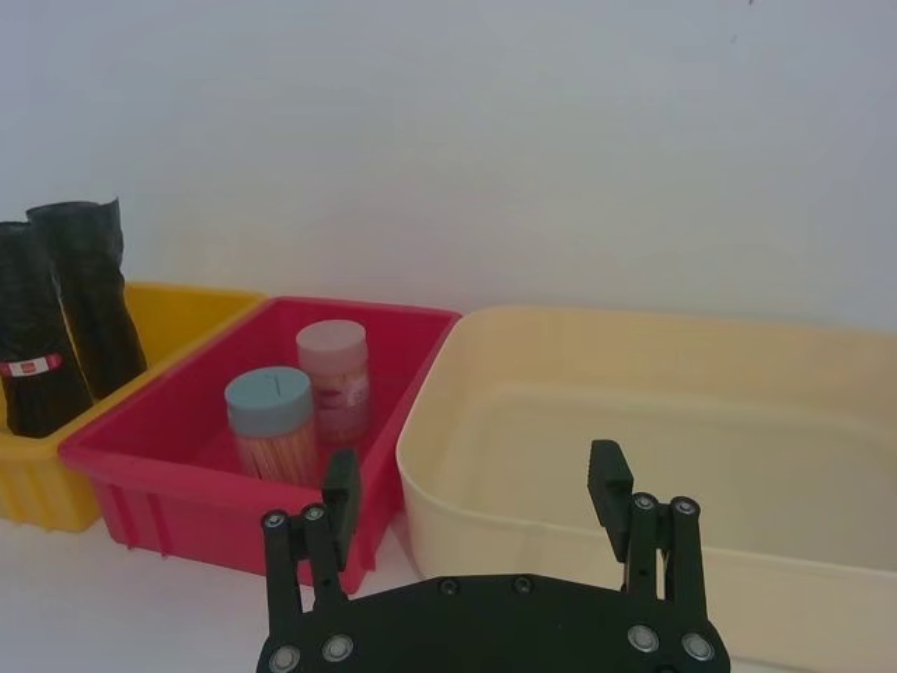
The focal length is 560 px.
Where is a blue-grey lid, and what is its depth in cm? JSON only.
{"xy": [269, 400], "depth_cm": 31.8}
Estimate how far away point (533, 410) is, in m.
0.466
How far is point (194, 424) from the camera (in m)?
0.396
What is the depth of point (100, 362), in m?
0.449
